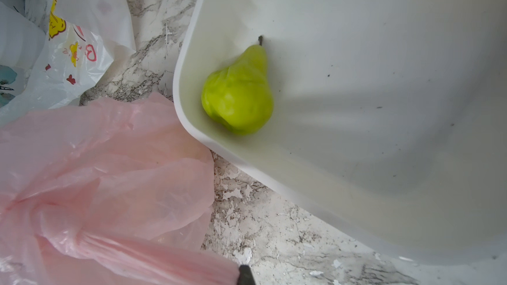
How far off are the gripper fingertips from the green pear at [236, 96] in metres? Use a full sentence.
Measured from the fingertips, the green pear at [236, 96] is 0.130 metres away.
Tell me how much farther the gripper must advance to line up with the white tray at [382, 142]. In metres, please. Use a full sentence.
Ignoring sideways offset, the white tray at [382, 142] is ahead of the fingertips along the approach axis by 0.101 metres.
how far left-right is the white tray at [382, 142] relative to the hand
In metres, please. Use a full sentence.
Taken left-right from the claw, the white tray at [382, 142] is located 0.131 metres to the right.
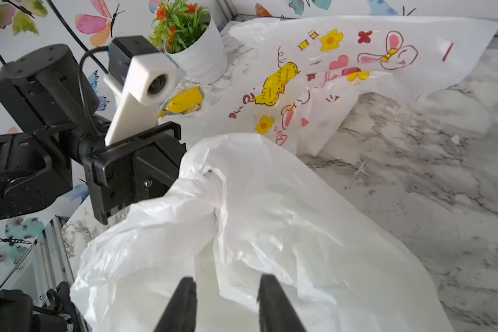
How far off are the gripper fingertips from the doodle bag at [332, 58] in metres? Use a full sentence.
Measured from the fingertips, the doodle bag at [332, 58] is 0.405 metres away.
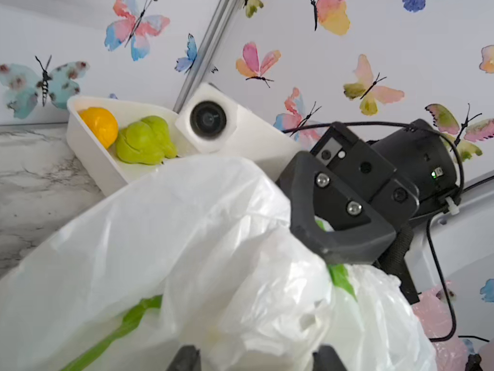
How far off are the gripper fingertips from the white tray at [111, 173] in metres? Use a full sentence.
Measured from the fingertips, the white tray at [111, 173] is 0.407 metres away.
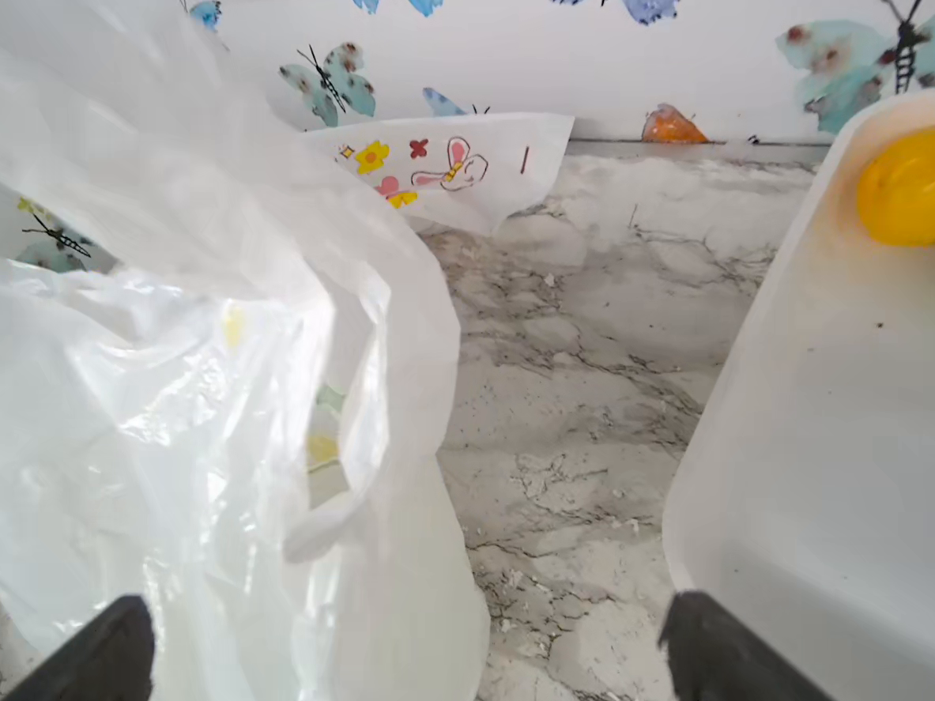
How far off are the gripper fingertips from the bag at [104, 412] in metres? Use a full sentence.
Measured from the fingertips, the bag at [104, 412] is 0.134 metres away.
